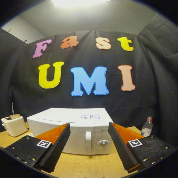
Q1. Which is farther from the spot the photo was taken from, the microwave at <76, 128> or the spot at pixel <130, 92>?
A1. spot at pixel <130, 92>

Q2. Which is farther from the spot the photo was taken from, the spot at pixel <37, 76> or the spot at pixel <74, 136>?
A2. spot at pixel <37, 76>

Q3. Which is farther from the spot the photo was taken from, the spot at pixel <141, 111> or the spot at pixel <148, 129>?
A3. spot at pixel <141, 111>

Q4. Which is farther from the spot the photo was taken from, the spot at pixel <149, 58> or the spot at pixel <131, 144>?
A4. spot at pixel <149, 58>

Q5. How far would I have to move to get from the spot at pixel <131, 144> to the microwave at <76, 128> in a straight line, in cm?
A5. 23.3

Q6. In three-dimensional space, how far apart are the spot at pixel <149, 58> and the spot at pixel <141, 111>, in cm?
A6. 67.4

